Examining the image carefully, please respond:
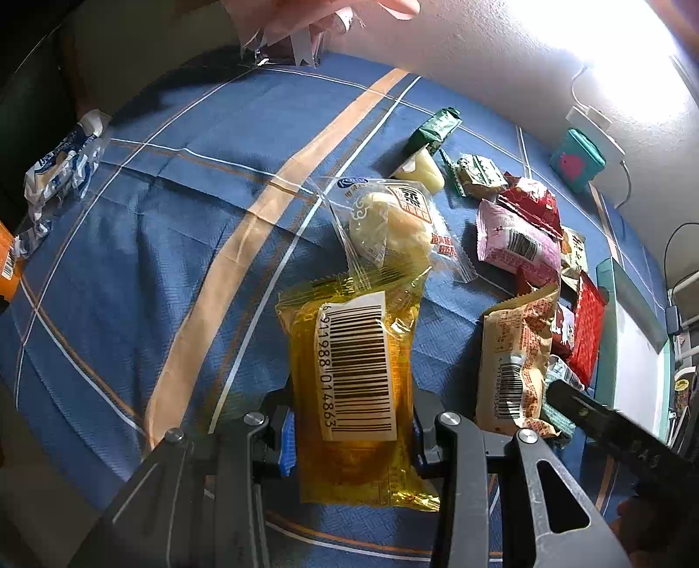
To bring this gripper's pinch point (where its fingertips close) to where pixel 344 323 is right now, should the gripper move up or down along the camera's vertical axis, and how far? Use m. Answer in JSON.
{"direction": "up", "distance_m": 0.027}

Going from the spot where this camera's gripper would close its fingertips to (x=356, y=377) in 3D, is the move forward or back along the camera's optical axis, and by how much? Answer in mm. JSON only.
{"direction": "back", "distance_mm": 45}

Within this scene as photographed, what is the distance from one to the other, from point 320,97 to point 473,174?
20.5 cm

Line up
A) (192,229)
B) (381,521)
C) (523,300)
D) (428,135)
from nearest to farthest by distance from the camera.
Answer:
(381,521) < (523,300) < (192,229) < (428,135)

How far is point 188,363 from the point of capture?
141 mm

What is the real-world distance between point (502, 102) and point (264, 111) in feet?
1.319

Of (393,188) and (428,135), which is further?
(428,135)

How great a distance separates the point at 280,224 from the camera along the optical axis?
0.605 ft

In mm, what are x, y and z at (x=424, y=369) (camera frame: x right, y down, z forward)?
(49, 44, 164)

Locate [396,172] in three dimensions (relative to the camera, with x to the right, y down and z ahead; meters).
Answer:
(0.039, -0.102, 0.196)

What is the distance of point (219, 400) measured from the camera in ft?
0.452

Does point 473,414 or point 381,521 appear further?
point 473,414

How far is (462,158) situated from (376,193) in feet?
0.493

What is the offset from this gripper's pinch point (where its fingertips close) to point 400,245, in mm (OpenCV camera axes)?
(31, -66, 21)

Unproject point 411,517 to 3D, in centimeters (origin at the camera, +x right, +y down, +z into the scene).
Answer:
(4.0, 13.9, 12.7)

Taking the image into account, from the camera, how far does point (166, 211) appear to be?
175 millimetres

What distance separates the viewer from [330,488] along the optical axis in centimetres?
8.6

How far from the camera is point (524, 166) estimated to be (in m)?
0.277

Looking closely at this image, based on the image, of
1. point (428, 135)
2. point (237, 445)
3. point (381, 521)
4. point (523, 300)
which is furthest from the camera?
point (428, 135)

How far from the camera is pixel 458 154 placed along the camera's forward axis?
0.829ft

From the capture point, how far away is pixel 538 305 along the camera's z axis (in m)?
0.138

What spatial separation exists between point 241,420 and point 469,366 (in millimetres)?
150

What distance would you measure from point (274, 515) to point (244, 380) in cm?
8.7

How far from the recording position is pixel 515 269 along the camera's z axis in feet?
0.617

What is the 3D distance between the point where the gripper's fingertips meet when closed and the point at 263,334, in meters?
0.059

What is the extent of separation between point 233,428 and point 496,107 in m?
0.556

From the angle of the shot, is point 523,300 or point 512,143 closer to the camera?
point 523,300
